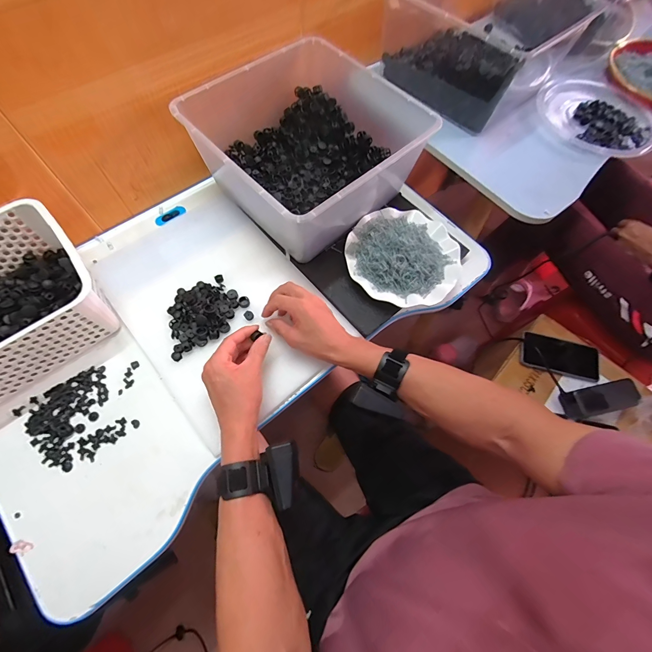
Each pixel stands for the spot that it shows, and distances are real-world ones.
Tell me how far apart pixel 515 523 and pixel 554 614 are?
0.095 m

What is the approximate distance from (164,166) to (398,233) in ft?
1.375

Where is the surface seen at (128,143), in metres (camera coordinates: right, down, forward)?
(-0.306, -0.282, 0.515)

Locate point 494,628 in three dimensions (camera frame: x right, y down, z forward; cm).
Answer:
(11.8, 21.2, 23.4)

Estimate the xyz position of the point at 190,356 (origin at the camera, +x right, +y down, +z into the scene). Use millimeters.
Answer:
(-201, 46, 492)

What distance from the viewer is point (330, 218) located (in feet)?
1.829

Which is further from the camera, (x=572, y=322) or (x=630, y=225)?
(x=572, y=322)

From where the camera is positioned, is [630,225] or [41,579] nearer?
[41,579]

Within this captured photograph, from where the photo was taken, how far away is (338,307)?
53.0cm

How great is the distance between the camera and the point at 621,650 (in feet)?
0.592

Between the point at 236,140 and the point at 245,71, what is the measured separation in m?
0.103

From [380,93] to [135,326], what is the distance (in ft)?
1.785

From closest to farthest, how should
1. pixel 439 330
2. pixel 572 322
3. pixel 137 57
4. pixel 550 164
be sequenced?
1. pixel 137 57
2. pixel 550 164
3. pixel 572 322
4. pixel 439 330

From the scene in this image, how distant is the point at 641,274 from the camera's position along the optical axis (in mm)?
683

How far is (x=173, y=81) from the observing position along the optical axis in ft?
1.617

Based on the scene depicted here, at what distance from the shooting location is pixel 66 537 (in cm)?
40.6

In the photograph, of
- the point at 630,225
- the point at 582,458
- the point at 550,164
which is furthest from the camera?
the point at 630,225

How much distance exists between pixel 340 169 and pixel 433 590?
24.83 inches

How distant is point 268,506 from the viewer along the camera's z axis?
1.237 feet

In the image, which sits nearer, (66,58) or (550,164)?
(66,58)

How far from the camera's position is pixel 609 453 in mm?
292

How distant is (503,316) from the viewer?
1309 millimetres

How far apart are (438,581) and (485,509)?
0.095 metres
